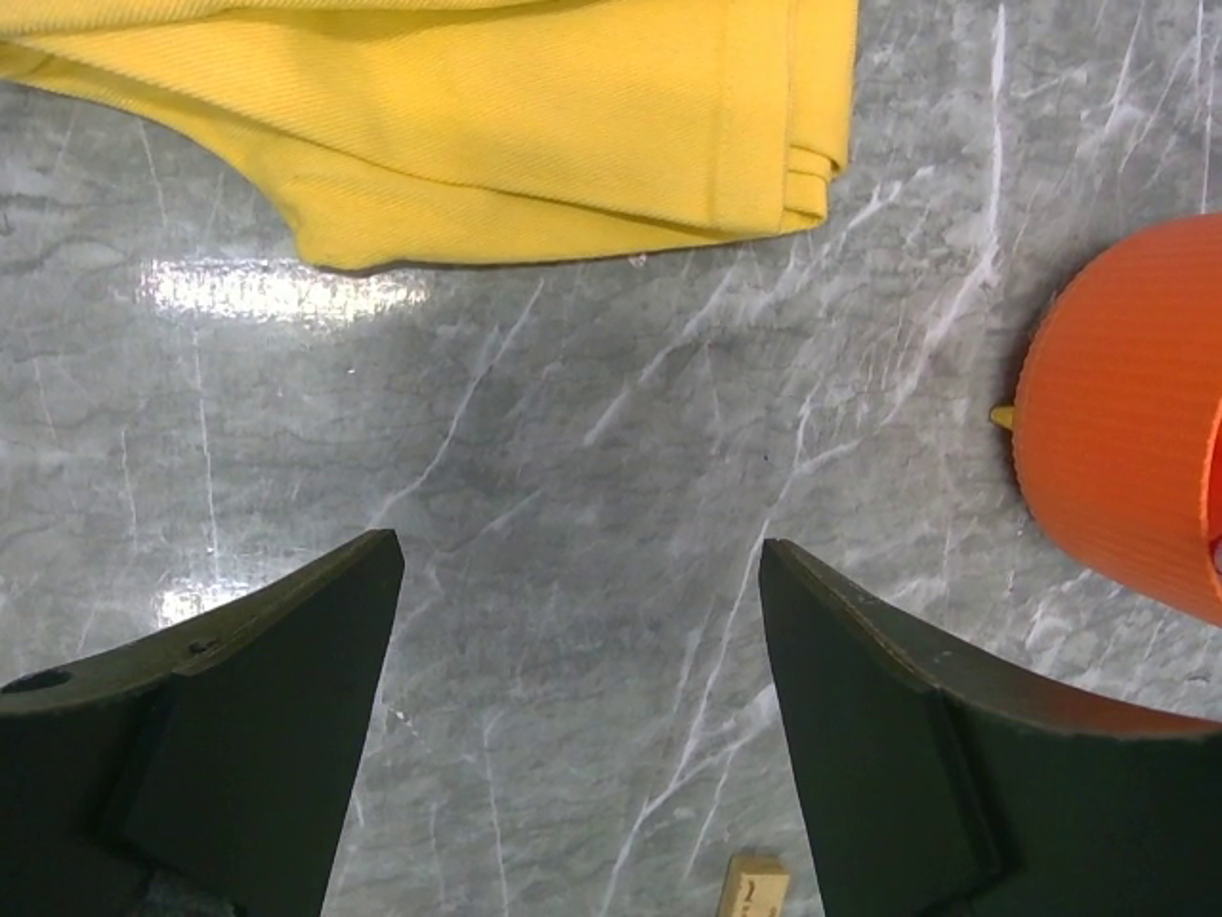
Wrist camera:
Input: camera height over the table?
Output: 25.4cm
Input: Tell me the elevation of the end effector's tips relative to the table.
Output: 11.3cm
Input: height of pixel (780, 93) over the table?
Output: 2.6cm
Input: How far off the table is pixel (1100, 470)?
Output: 5.8cm
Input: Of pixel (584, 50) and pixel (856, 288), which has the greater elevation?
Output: pixel (584, 50)
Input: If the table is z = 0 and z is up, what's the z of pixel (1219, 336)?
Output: 8.9cm
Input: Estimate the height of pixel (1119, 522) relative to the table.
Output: 6.4cm
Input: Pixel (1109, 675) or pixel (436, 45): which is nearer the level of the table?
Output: pixel (1109, 675)
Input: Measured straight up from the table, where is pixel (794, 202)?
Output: 1.6cm
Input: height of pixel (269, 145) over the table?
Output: 1.9cm
